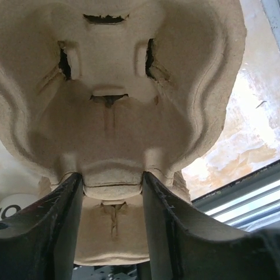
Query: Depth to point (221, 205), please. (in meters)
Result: approximately 0.321 meters
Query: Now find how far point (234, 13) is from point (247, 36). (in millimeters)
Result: approximately 103 millimeters
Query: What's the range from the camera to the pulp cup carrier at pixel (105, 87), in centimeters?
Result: approximately 13.8 centimeters
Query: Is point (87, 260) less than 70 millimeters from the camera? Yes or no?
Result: no
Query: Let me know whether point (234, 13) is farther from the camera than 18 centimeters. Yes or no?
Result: no
